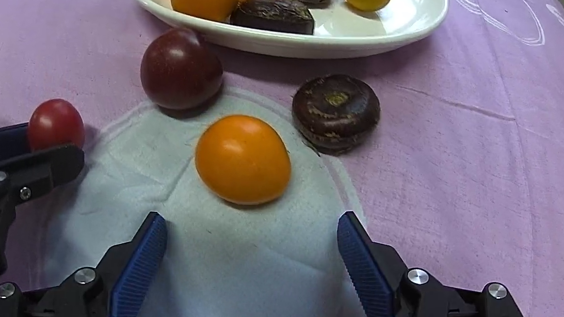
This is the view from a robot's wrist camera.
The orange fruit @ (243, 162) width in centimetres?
3.7 centimetres
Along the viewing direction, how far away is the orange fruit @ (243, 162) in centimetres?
11.0 centimetres
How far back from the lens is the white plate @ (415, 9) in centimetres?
18.9 centimetres
